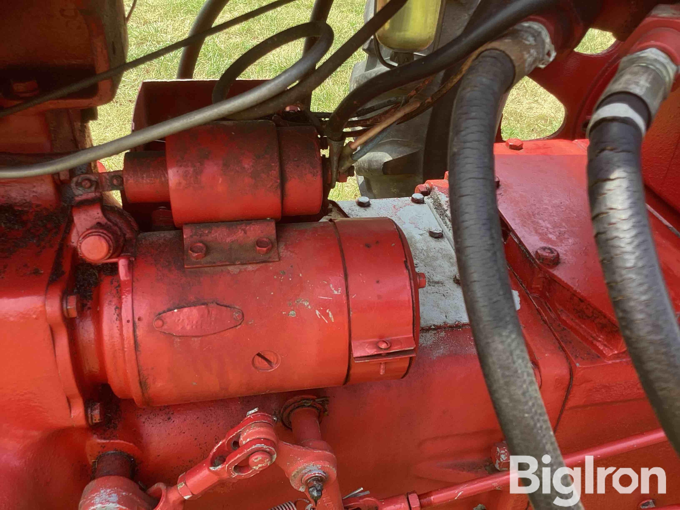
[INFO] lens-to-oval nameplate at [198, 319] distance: 505mm
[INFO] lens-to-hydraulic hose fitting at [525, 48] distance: 453mm
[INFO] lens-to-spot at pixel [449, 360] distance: 597mm
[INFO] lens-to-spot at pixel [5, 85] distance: 516mm
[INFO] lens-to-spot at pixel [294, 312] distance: 515mm
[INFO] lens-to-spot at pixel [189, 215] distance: 517mm
